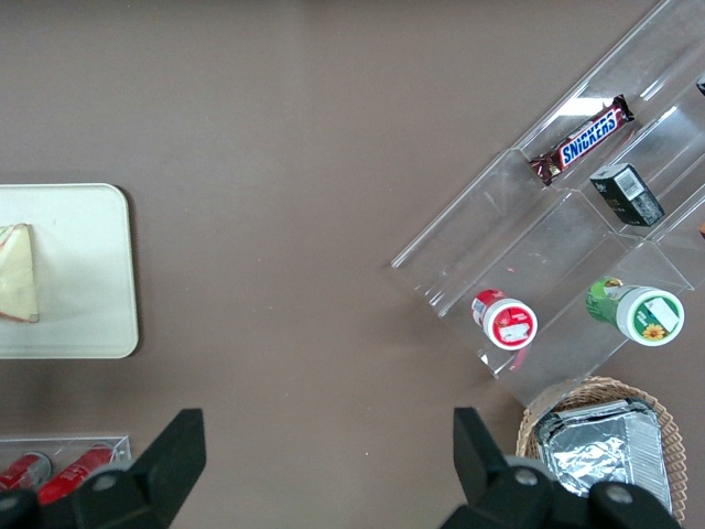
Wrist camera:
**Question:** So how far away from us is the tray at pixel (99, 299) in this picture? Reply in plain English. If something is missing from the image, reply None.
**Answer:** The tray at pixel (99, 299) sits about 63.7 centimeters away.

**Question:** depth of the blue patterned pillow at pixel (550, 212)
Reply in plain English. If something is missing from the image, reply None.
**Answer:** None

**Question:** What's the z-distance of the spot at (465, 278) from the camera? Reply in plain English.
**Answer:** Around 60.8 centimeters.

